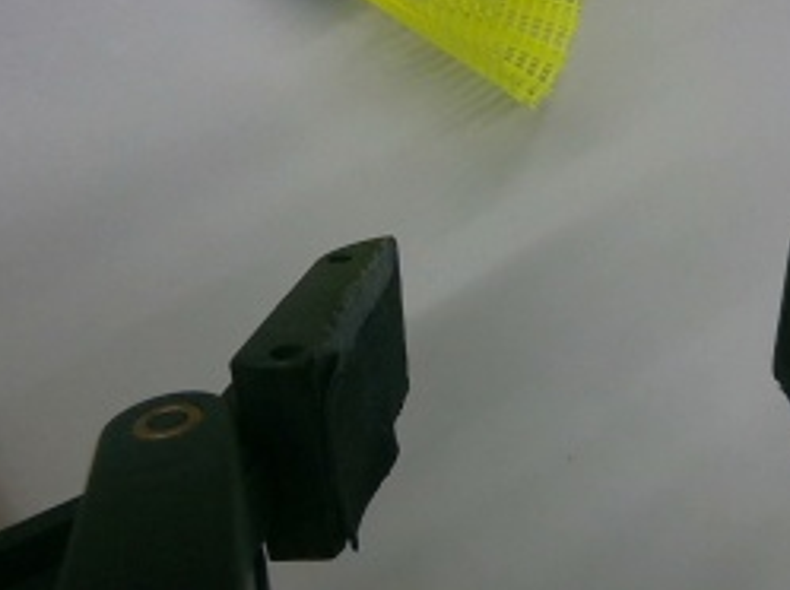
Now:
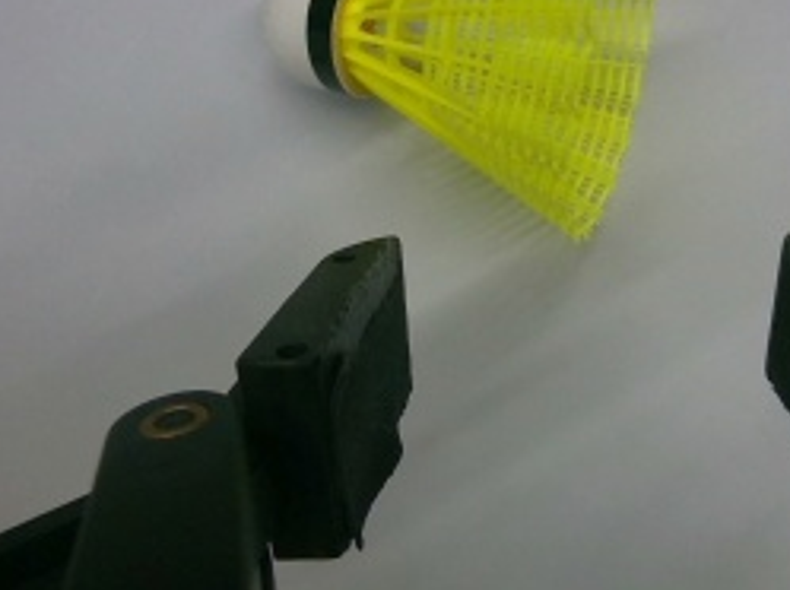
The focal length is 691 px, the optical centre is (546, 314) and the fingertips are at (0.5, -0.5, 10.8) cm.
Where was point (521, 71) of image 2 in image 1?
out of view
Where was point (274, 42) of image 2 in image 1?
out of view
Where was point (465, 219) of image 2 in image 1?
[424, 101]
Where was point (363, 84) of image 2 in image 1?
out of view
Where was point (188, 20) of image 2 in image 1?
out of view
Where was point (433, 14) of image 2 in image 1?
out of view
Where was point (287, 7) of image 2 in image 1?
out of view
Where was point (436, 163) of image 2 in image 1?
[397, 46]
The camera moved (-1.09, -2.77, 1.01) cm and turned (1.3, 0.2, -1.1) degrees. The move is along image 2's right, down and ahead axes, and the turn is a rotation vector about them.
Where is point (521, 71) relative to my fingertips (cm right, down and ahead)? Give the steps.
In image 1: out of view, so can't triangulate
Depth ≈ 12.6 cm
Right of the camera = (x - centre x) · depth / focal length = (521 - 546) · 12.6 / 691 = -0.5 cm
Down from the camera = (y - centre y) · depth / focal length = (71 - 314) · 12.6 / 691 = -4.4 cm
Offset = (right, down, depth) - fingertips = (-0.5, -4.4, 12.6) - (0.5, -0.5, 10.8) = (-1.0, -3.9, 1.8) cm
Between the fingers? no
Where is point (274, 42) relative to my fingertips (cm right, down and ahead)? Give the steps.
In image 1: out of view, so can't triangulate
Depth ≈ 14.4 cm
Right of the camera = (x - centre x) · depth / focal length = (274 - 546) · 14.4 / 691 = -5.7 cm
Down from the camera = (y - centre y) · depth / focal length = (42 - 314) · 14.4 / 691 = -5.7 cm
Offset = (right, down, depth) - fingertips = (-5.7, -5.7, 14.4) - (0.5, -0.5, 10.8) = (-6.2, -5.2, 3.6) cm
Between the fingers? no
